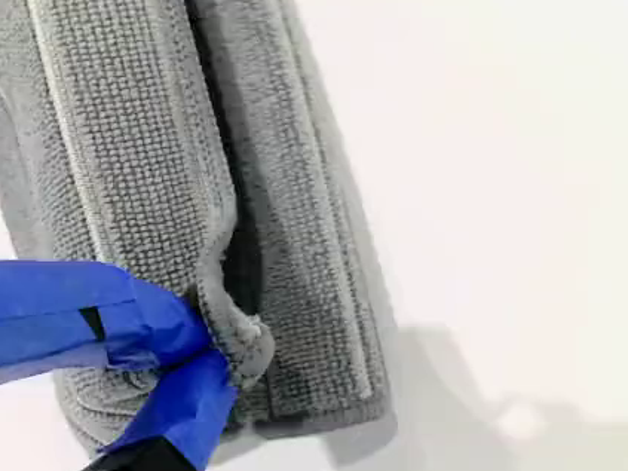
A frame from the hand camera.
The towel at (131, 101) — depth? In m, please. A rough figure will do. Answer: approximately 0.15 metres
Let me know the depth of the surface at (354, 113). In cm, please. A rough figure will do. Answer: approximately 17 centimetres
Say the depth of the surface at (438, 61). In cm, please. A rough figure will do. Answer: approximately 16 centimetres
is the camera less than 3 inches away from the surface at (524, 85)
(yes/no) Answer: no
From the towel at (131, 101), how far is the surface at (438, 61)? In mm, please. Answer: approximately 72 millimetres
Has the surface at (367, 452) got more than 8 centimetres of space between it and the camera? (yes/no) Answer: yes
